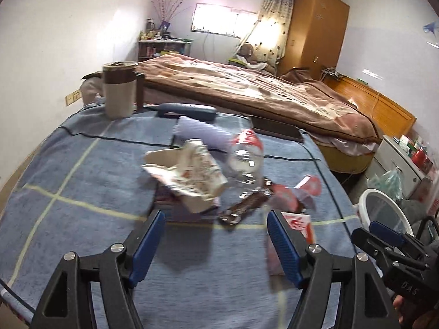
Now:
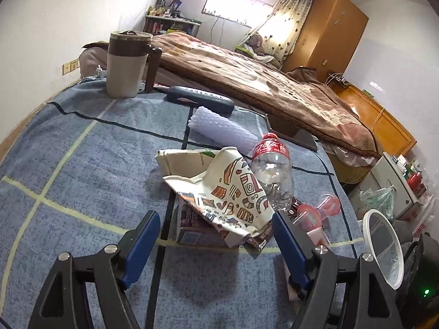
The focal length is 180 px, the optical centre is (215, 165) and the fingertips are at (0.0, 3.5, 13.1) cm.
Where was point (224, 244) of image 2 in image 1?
[200, 220]
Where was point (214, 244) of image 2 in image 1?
[191, 221]
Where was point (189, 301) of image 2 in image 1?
[166, 266]
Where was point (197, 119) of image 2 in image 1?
[180, 127]
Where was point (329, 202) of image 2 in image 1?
[309, 181]
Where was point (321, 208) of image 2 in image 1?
[300, 187]
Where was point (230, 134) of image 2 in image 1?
[207, 135]
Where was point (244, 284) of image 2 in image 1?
[217, 255]
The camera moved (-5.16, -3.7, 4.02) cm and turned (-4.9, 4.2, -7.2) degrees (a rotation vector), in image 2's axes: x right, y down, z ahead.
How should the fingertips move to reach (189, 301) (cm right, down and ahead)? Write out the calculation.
Match in image 1: (166, 266)
Lens distortion: too large to triangulate
Estimated depth ≈ 12.6 cm
Right of the camera ≈ -2.3 cm
Down from the camera ≈ 12.1 cm
From the fingertips = (right, down, depth) - fingertips = (-2.3, 12.1, 12.6) - (0.0, 3.5, 13.1) = (-2.3, 8.6, -0.5) cm
Between the fingers? no
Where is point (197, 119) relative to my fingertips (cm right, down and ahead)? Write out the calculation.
Match in image 1: (180, 127)
Lens distortion: small
Without the rotation = (180, 127) rotated by (4.9, -4.2, 7.2) degrees = (171, 105)
Shift in x = 171 - 197 = -26 px
Pixels from centre = 171 - 215 = -44 px
Depth = (focal length × move right - pixels from centre × move ahead) / shift = (180 × (-5.16) - (-44) × 4.02) / (-26) = (-928.8 - (-176.88)) / (-26) = -751.92 / (-26) = 28.9 cm
Right of the camera ≈ -3.0 cm
Down from the camera ≈ -7.7 cm
From the fingertips = (right, down, depth) - fingertips = (-3.0, -7.7, 28.9) - (0.0, 3.5, 13.1) = (-3.0, -11.2, 15.8) cm
Between the fingers? no
